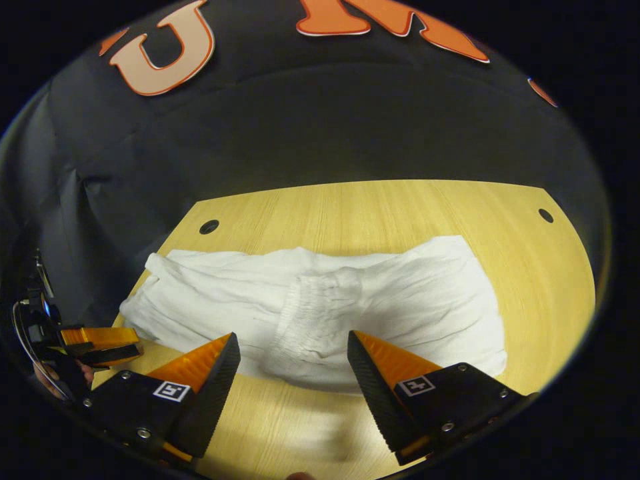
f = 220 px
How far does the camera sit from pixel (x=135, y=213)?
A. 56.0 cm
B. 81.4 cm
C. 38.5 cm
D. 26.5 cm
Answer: A. 56.0 cm
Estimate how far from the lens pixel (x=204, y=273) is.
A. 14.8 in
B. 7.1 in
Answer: A. 14.8 in
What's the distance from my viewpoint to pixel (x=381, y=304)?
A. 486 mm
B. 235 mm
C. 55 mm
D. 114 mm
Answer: B. 235 mm
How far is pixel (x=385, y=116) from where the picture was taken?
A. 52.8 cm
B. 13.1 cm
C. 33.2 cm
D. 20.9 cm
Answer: C. 33.2 cm
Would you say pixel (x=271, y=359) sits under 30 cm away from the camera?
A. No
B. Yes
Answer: B. Yes
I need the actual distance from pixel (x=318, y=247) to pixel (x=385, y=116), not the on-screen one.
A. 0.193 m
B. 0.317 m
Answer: B. 0.317 m
